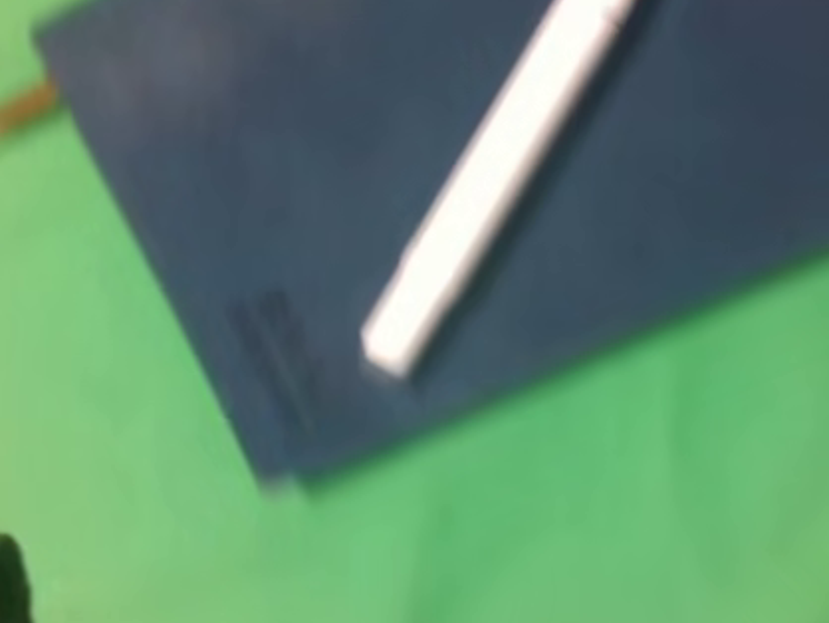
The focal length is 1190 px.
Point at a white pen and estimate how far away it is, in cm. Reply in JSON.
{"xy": [522, 133], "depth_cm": 32.1}
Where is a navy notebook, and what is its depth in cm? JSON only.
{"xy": [274, 122], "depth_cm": 34.4}
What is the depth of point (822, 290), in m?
0.326
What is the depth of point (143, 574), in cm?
36.8
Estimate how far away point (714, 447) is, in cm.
33.4
